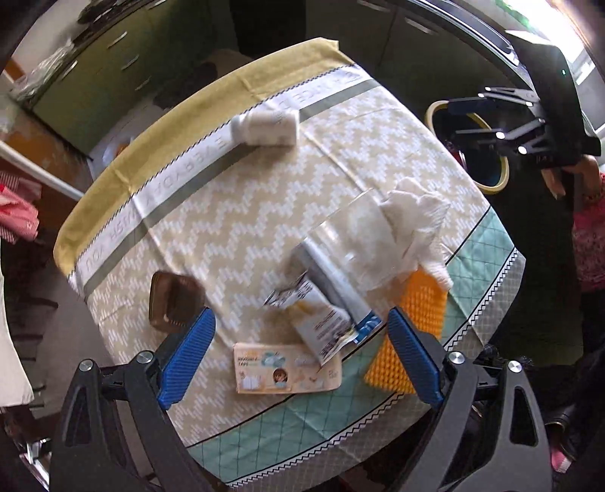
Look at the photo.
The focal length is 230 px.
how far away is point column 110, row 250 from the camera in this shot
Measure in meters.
The camera is 0.259 m from point column 110, row 250.
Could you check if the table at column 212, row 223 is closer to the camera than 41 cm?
yep
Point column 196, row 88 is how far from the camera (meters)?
It's 1.190 m away.
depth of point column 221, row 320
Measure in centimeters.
The depth is 24.5 cm.
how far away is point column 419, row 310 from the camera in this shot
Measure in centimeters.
Maybe 22.0 cm.
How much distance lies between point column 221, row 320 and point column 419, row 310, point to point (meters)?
Close to 0.219 m.
